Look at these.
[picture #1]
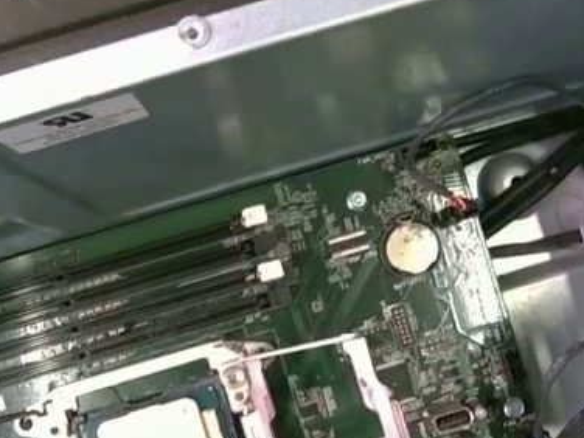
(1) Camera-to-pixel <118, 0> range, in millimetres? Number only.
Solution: 93
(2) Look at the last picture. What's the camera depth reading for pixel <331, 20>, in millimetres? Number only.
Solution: 95
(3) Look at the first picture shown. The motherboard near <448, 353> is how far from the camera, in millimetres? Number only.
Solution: 236
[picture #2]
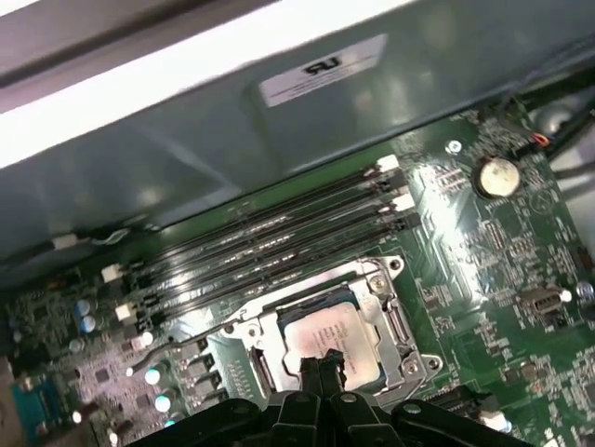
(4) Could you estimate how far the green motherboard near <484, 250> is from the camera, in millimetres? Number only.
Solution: 195
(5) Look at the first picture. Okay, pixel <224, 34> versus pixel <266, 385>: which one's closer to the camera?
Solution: pixel <224, 34>
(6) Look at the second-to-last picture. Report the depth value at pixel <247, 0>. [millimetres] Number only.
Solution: 94
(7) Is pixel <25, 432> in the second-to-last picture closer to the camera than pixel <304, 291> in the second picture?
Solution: No.
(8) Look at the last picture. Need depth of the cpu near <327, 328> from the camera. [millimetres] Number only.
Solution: 188
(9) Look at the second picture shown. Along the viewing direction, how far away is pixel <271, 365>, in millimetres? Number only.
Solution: 191
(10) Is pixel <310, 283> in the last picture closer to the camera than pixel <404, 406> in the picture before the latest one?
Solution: Yes.
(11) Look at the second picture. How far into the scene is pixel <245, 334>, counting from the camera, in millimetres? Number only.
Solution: 193
